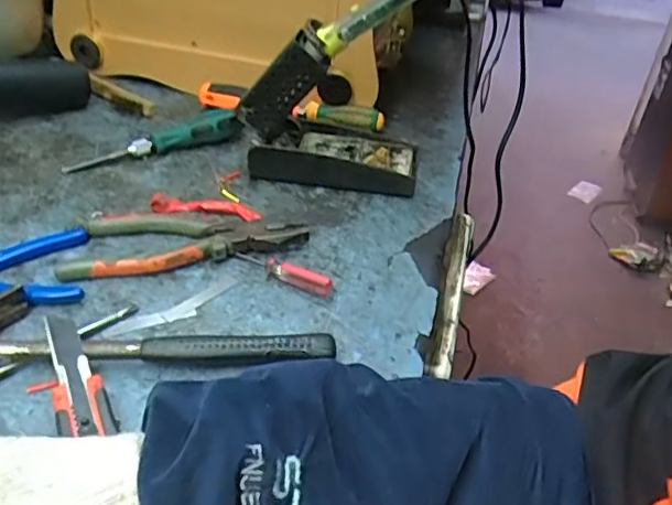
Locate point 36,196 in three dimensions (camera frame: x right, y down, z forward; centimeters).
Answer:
(-27.0, -5.0, 56.8)

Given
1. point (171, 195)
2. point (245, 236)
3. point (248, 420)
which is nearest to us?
point (248, 420)

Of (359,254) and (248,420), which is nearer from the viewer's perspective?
(248,420)

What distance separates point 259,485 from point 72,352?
7.63 inches

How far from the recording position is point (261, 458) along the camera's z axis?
27.1 centimetres

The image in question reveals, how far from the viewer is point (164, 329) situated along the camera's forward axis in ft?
1.475

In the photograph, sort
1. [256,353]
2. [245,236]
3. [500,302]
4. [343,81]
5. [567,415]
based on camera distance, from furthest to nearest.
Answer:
[500,302] → [343,81] → [245,236] → [256,353] → [567,415]

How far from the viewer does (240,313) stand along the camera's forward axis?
18.49 inches

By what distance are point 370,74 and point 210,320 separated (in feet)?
1.133

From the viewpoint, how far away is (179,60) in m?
0.742

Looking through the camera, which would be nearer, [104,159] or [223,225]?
[223,225]

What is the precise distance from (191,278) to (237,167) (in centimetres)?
17.1

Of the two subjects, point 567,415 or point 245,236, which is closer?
point 567,415

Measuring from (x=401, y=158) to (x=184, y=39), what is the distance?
317mm

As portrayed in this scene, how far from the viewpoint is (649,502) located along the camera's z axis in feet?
0.939

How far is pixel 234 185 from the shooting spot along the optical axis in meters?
0.603

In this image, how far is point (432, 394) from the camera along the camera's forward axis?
0.331 metres

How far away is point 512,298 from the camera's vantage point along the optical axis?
5.781 ft

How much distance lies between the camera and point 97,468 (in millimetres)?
269

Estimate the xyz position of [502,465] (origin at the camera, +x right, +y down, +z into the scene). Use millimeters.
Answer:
(80, 102, 302)

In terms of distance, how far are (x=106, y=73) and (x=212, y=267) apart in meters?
0.397

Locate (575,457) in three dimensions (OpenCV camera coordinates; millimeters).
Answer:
(118, 101, 310)

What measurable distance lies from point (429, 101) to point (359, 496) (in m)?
0.676
